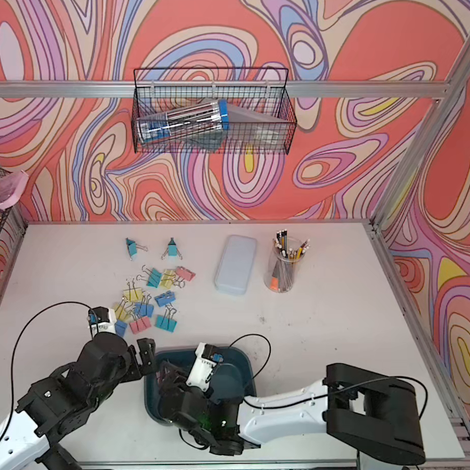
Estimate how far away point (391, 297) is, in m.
1.051
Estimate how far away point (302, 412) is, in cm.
51.1
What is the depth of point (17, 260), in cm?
115.1
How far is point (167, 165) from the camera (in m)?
1.113
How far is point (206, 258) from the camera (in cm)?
112.2
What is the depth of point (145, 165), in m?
1.104
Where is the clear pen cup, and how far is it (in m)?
(286, 254), 0.933 m
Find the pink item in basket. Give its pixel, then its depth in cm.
(3, 192), 78.6 cm
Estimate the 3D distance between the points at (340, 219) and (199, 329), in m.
0.656
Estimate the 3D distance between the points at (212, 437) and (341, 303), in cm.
58.9
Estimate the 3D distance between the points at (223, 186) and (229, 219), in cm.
13.3
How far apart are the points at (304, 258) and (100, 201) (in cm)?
65.5
